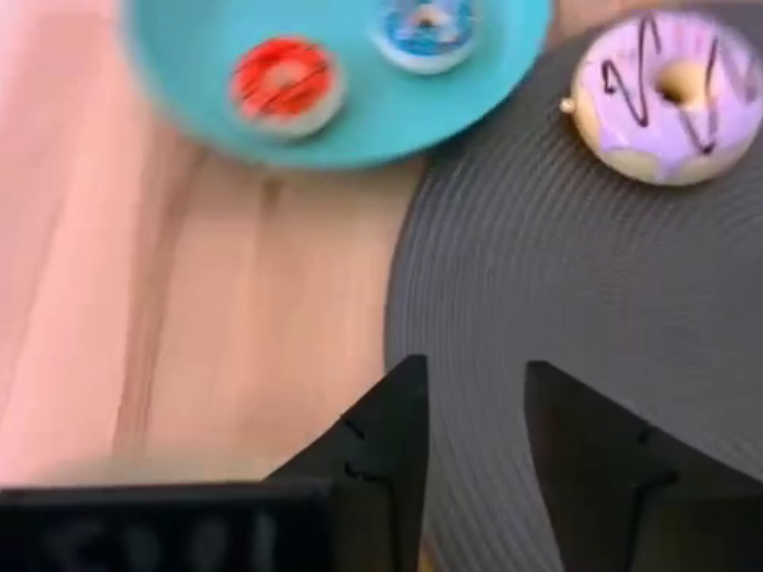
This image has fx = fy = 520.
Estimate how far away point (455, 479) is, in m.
0.20
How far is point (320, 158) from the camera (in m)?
0.23
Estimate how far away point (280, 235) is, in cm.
23.0
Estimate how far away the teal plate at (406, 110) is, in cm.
24.3
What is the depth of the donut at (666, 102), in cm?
23.1
